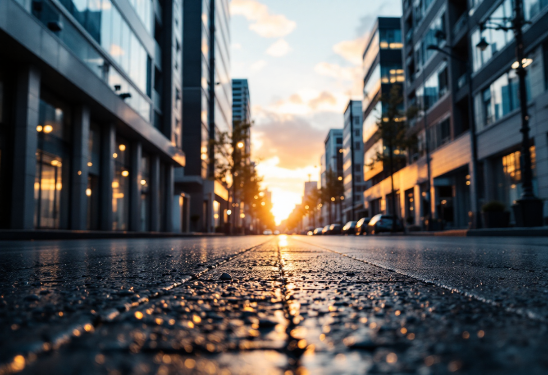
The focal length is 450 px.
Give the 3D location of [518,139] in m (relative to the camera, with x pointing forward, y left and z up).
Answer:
(22.17, -12.01, 2.33)

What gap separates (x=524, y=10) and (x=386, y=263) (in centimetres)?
2321

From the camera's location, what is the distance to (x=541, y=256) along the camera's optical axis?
4203mm

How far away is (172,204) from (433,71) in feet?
74.4

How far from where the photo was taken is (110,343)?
80 cm

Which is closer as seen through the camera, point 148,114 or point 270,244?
point 270,244

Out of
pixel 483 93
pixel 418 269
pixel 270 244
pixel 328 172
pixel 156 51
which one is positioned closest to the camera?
pixel 418 269

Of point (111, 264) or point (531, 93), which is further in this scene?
point (531, 93)

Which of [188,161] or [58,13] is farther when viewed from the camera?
[188,161]

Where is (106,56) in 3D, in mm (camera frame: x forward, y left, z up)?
(21469, 7969, 6236)

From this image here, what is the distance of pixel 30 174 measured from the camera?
14.3 metres

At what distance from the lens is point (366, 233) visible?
34.7 m

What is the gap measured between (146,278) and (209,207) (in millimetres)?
48182

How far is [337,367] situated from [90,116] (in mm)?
22827

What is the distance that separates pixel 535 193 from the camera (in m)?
21.3

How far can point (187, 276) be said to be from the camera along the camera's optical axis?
2279 millimetres

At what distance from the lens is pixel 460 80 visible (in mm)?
30484

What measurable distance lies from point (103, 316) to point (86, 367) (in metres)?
0.45

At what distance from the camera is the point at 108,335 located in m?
0.87

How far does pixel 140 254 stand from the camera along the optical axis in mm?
4840

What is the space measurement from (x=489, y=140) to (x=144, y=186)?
70.5 feet

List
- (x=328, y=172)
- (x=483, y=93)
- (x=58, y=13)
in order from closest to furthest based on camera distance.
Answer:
1. (x=58, y=13)
2. (x=483, y=93)
3. (x=328, y=172)

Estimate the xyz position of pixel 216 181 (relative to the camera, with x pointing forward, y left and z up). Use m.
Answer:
(51.56, 6.60, 0.69)
